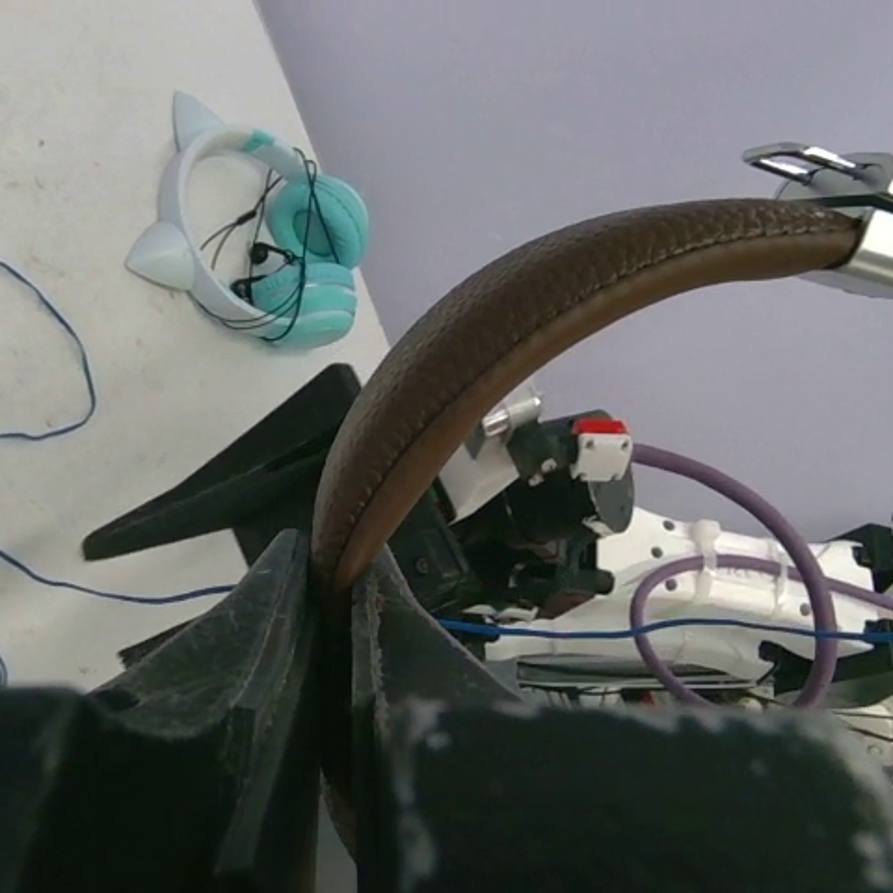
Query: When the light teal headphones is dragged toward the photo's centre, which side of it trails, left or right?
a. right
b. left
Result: b.
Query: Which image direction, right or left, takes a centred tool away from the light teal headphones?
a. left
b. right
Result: b.
